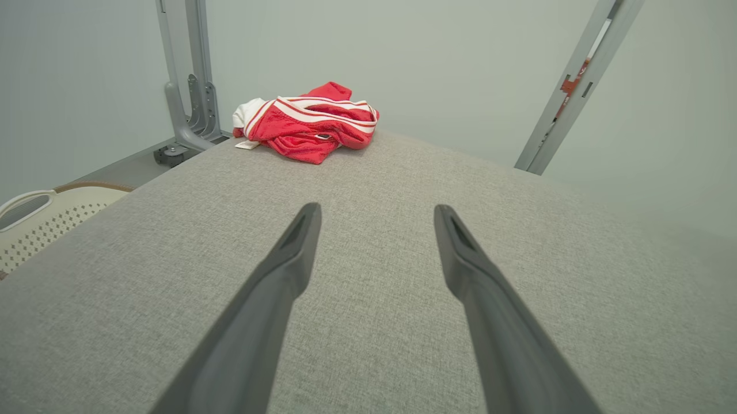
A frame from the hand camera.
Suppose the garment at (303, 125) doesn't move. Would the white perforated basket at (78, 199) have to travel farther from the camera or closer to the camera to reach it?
closer
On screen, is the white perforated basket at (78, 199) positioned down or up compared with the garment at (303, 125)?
down
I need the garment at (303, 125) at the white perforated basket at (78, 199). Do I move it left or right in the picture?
left
